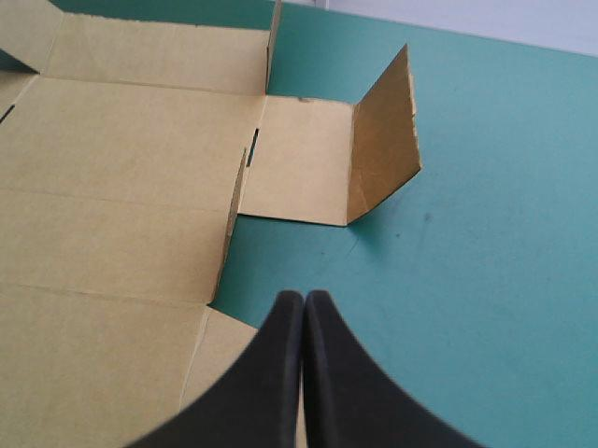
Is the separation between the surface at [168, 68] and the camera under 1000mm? yep
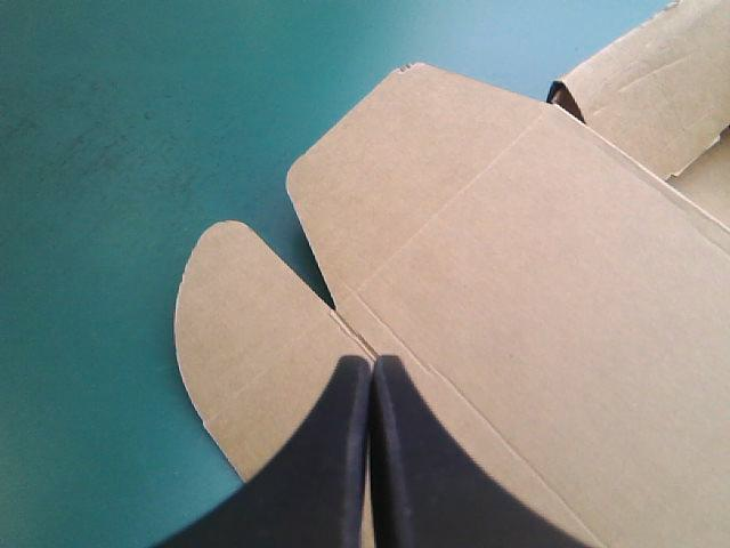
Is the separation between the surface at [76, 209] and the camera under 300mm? nope
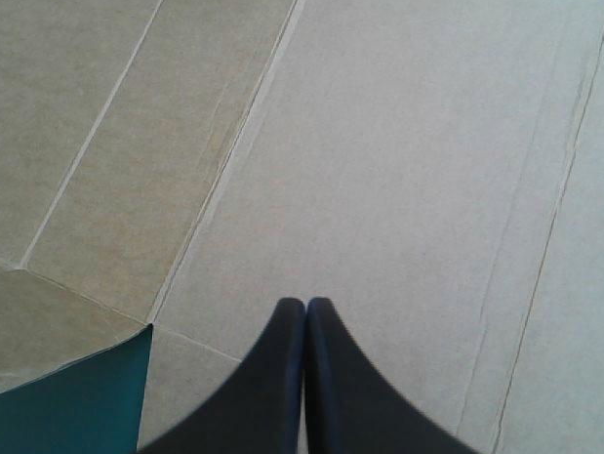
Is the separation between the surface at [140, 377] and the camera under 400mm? yep
